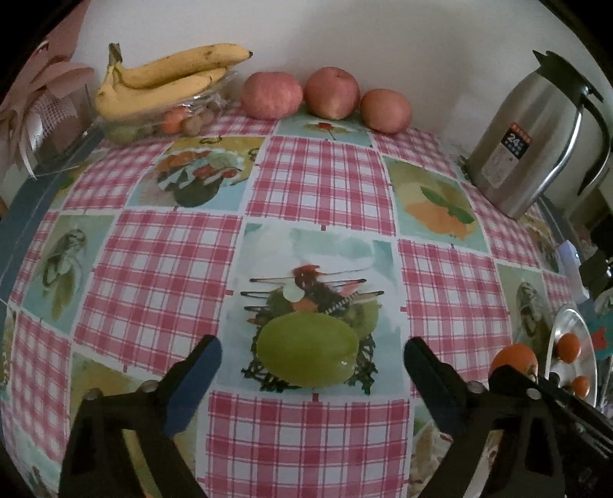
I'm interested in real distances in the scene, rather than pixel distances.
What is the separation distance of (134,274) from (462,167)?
16.55 inches

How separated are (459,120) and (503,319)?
339 mm

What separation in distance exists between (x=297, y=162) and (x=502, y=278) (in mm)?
241

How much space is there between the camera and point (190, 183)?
182mm

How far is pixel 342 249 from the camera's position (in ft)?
0.563

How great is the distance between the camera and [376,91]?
0.784ft

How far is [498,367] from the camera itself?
0.308 ft

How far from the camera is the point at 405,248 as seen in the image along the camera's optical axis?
0.181 m

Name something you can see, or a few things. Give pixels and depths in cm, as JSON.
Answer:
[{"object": "green fruit", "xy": [307, 351], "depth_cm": 10.4}, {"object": "checked cloth", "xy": [318, 180], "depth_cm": 20.1}]

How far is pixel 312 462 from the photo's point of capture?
0.102 metres

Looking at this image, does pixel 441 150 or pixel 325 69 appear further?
pixel 441 150

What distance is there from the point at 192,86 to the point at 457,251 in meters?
0.331

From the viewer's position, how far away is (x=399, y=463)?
0.341 feet

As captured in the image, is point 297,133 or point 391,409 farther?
point 297,133

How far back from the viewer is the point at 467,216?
0.216 meters

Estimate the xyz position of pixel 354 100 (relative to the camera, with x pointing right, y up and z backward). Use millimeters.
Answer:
(57, 222, -248)

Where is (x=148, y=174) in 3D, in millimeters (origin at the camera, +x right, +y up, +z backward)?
(-165, 97, -183)

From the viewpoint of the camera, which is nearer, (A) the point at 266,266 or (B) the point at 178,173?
(A) the point at 266,266
